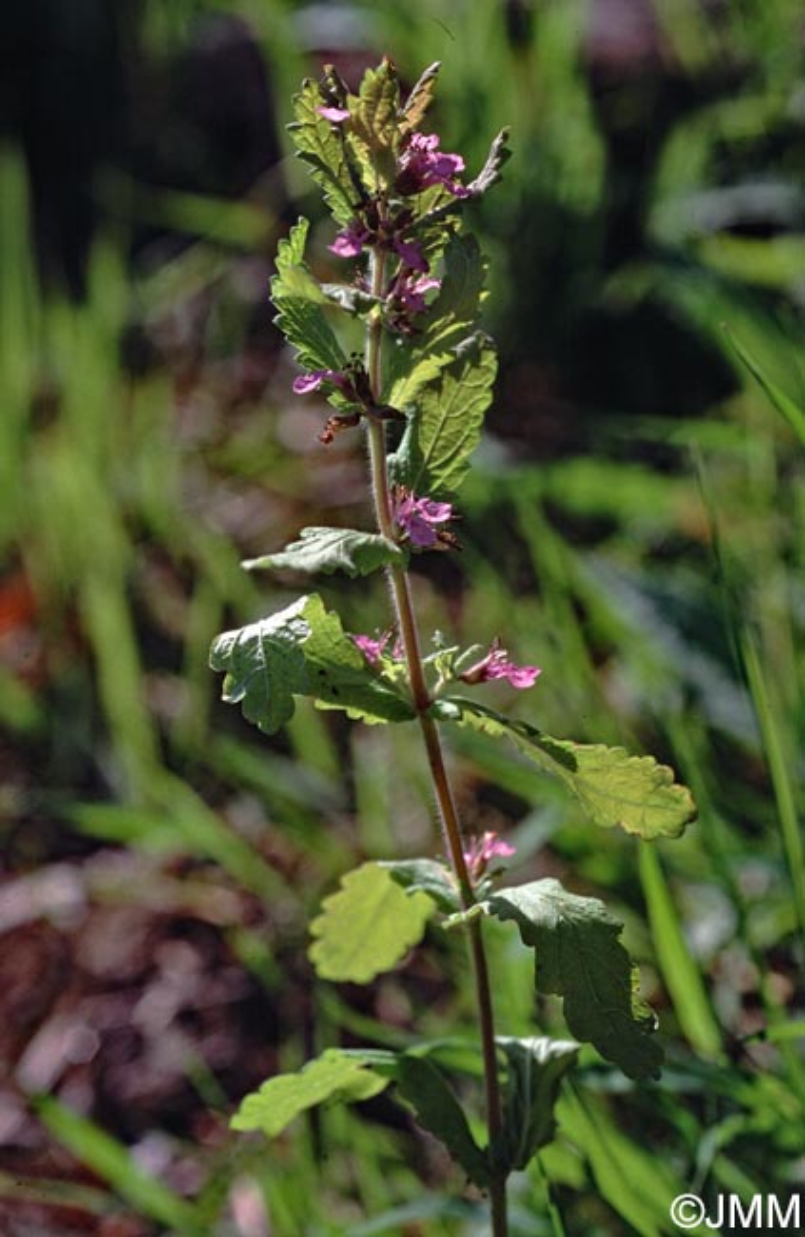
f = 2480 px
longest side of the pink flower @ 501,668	1.2 cm
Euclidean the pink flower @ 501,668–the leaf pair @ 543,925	3.9 cm
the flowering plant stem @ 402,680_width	6.4 cm
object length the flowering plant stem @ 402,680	16.5 cm
